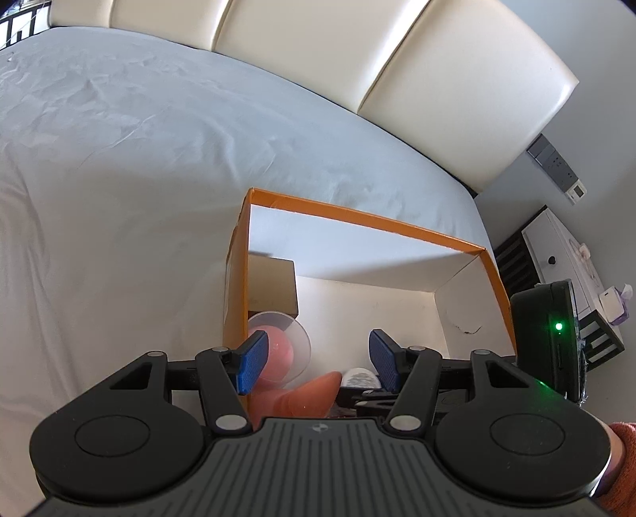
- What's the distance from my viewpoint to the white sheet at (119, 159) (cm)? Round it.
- 32 centimeters, roughly.
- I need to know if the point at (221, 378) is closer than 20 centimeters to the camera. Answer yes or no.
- Yes.
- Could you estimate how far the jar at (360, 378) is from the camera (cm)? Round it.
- I'd say 26 centimeters.
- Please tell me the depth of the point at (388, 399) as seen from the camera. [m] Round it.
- 0.19 meters from the camera.
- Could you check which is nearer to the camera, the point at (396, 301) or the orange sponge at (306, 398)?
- The orange sponge at (306, 398) is nearer the lens.
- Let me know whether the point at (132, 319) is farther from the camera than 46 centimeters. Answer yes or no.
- No.
